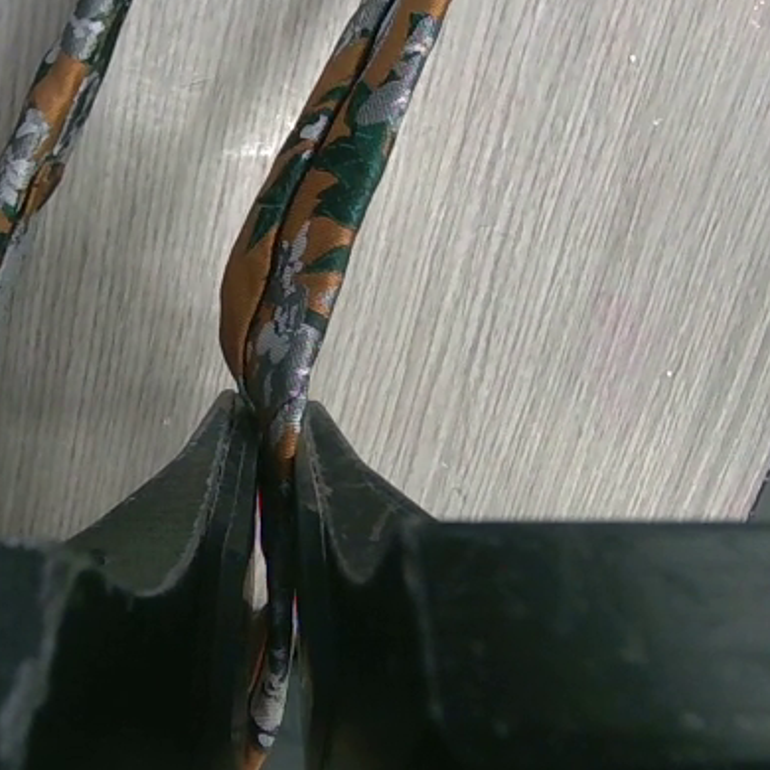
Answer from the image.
Could you tell me how far to the left or right the rust-and-green fabric seen at column 289, row 257 is from the fingers, in meters? Answer in a sentence.
The left/right displacement of the rust-and-green fabric seen at column 289, row 257 relative to the tool tip is 0.003 metres to the right.
i need the depth for the rust-and-green fabric seen at column 289, row 257
I need it in meters. Answer in a sentence.
The z-distance from the camera to the rust-and-green fabric seen at column 289, row 257 is 0.115 metres.
